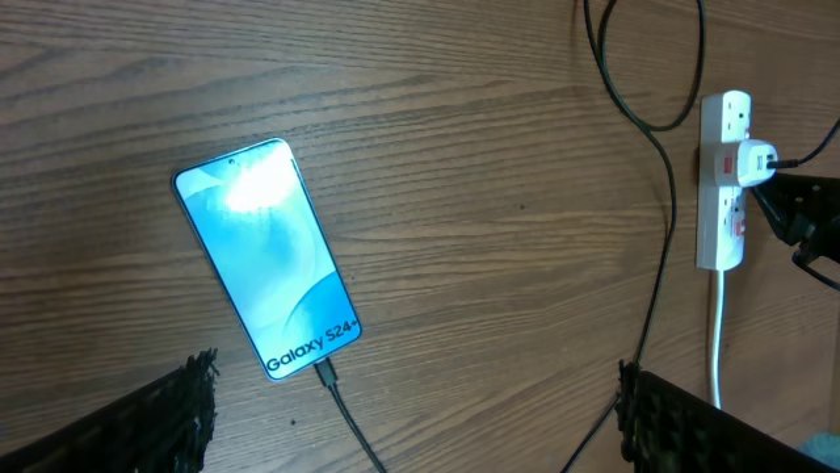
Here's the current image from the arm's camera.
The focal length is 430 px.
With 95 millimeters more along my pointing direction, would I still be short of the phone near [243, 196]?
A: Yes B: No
A

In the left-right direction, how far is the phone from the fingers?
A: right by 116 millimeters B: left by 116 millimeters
B

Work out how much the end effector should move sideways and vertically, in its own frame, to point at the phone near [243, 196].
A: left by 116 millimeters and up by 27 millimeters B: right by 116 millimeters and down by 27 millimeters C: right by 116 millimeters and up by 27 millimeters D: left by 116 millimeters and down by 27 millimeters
D

